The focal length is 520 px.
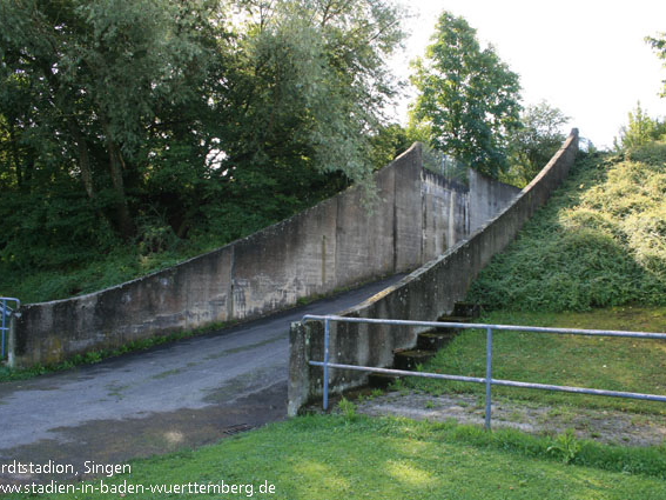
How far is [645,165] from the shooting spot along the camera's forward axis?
578 inches

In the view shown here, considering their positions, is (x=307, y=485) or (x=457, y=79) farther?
(x=457, y=79)

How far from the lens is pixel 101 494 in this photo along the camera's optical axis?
4043 mm

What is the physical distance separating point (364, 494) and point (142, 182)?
15.0m

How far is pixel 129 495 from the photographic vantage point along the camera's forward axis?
13.2 ft

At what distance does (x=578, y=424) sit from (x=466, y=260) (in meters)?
5.52

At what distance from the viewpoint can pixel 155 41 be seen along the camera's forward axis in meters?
12.0

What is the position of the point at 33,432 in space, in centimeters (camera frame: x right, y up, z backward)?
(-341, -207, -601)

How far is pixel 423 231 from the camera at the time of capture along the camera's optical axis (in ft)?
68.0

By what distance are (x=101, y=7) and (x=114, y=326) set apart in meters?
6.91

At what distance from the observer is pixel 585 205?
13.3 metres

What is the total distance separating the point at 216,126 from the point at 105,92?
3556mm

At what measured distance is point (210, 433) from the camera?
19.4ft

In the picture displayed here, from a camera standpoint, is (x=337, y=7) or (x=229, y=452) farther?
(x=337, y=7)

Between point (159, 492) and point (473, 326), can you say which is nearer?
point (159, 492)

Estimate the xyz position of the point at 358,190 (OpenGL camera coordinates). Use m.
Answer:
(0.85, 1.95, -16.87)

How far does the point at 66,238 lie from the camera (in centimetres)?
1570

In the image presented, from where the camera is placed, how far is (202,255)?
12.5 meters

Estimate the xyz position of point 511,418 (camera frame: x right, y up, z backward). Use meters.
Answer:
(1.90, -1.79, -5.46)

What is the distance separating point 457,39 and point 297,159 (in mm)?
18531

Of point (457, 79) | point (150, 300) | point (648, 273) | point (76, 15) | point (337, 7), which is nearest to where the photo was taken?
point (648, 273)

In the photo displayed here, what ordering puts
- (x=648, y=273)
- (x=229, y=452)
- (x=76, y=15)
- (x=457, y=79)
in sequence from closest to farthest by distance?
(x=229, y=452), (x=648, y=273), (x=76, y=15), (x=457, y=79)

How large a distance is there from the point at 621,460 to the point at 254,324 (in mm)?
9954
